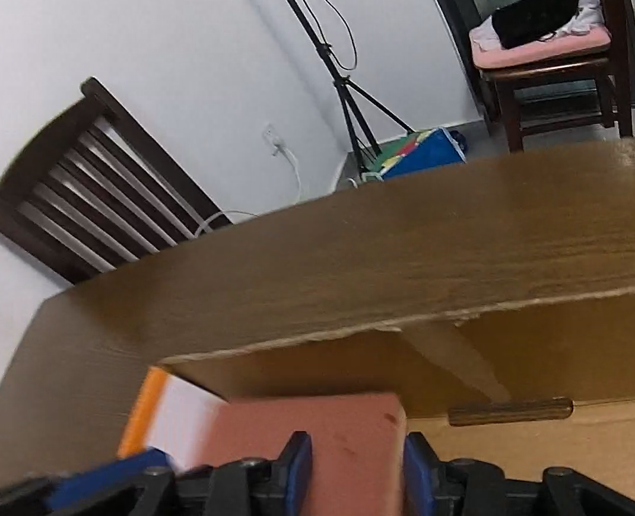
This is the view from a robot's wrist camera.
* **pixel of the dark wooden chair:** (83, 190)
